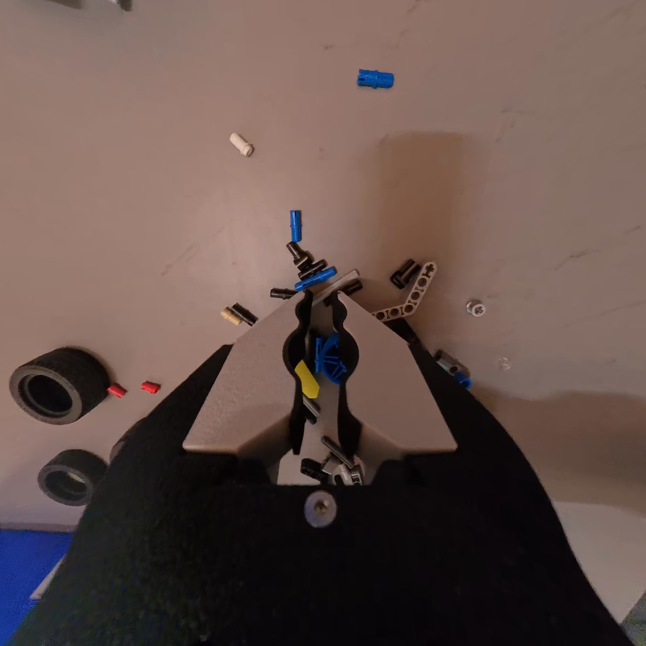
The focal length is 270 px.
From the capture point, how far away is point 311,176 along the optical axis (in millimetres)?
137

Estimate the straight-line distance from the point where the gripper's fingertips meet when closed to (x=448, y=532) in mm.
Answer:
119

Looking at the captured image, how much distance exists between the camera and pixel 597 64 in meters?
0.119

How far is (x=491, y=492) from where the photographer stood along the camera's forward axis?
0.056m

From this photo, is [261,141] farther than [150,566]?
Yes

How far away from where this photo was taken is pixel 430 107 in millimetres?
126

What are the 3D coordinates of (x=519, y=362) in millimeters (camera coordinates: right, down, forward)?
(124, 25, 171)

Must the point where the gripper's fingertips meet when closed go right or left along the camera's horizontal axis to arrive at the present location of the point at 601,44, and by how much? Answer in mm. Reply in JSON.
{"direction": "right", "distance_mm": 120}

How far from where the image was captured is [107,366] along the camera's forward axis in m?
0.178

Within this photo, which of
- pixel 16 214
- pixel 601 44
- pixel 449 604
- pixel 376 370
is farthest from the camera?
pixel 16 214

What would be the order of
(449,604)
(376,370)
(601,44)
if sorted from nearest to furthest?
(449,604) < (376,370) < (601,44)

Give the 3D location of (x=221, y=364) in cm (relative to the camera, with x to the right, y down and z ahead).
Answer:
(-3.3, 1.3, 8.8)

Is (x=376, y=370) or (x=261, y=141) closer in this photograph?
(x=376, y=370)

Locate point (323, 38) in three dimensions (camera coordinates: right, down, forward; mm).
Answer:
(0, -124, 118)

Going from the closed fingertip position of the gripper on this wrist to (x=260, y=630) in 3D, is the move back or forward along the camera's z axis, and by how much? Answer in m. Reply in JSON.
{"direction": "back", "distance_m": 0.115}

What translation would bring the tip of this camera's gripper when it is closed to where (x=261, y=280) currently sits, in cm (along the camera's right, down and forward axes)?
(-3.6, -1.0, 0.4)

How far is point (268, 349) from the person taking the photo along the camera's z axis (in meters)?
0.094

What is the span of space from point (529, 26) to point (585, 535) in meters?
0.345

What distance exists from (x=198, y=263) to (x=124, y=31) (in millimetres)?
101

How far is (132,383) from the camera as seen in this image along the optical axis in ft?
0.600

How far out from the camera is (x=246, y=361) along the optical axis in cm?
8.9

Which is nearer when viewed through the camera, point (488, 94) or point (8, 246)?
point (488, 94)

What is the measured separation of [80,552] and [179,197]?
146mm

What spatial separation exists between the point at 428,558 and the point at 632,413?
23.5 cm

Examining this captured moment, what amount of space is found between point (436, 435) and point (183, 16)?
0.620 feet

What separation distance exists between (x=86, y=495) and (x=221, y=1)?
31.1 cm

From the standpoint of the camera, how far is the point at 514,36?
11.6 cm
